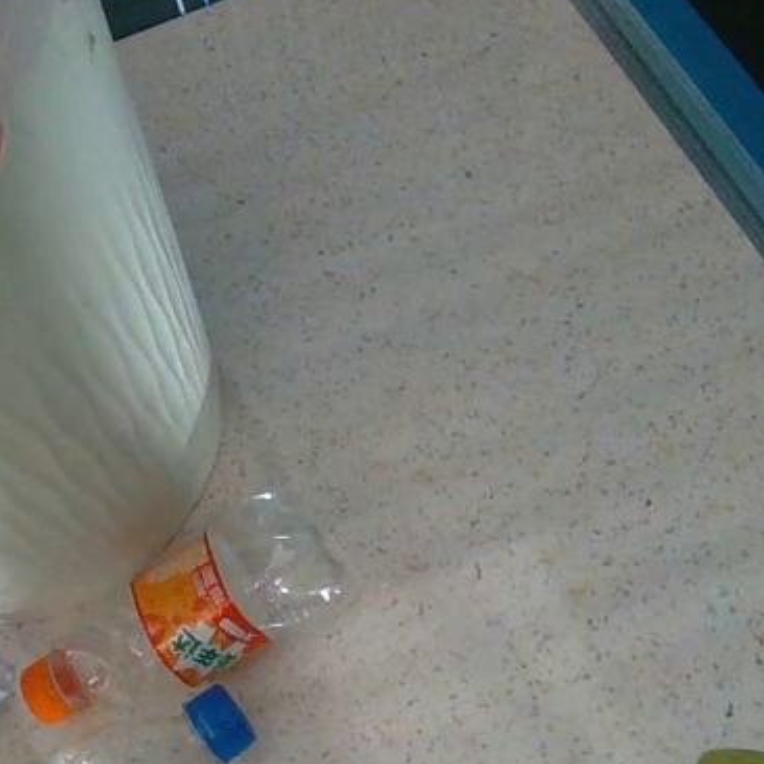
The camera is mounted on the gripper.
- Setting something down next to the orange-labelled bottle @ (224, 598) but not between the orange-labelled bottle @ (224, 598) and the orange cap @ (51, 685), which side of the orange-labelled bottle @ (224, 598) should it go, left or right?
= right
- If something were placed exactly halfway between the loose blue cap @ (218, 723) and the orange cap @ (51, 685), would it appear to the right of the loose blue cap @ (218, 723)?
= no
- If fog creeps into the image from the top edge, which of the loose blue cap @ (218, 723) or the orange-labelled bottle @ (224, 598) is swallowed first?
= the orange-labelled bottle
